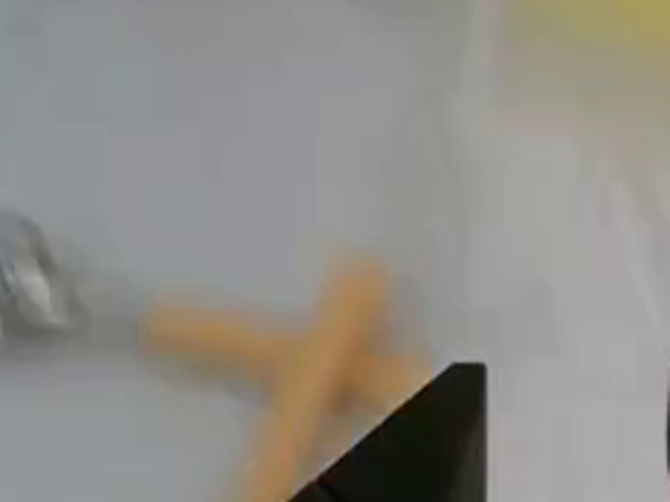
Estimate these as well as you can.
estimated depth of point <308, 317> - 32.8 cm.
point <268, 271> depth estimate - 34.1 cm.
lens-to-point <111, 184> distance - 37.8 cm.
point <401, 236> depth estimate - 34.1 cm.
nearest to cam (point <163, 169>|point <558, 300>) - Point <558, 300>.
